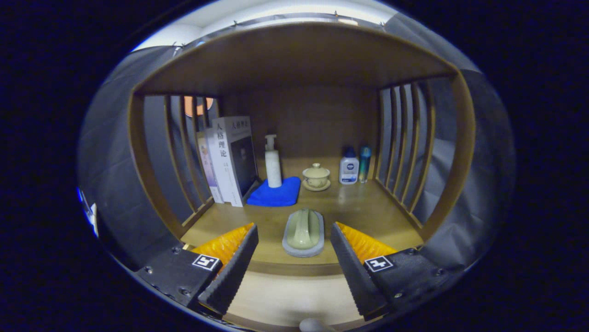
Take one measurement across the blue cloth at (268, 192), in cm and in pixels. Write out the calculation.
Actual span ≈ 13.3 cm
Edge pixels: (251, 194), (299, 190)
Apparent span = sqrt((299 - 251)^2 + (194 - 190)^2) = 48 px
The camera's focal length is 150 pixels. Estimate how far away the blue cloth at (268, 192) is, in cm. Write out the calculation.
Distance from the camera = focal length * actual span / apparent span = 150 * 13.3 / 48 = 41.6 cm
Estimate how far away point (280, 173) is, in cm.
46.1
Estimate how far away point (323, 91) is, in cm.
37.7
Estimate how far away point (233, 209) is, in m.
0.35
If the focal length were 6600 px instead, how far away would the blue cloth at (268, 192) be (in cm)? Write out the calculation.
Distance from the camera = focal length * actual span / apparent span = 6600 * 13.3 / 48 = 1828.8 cm
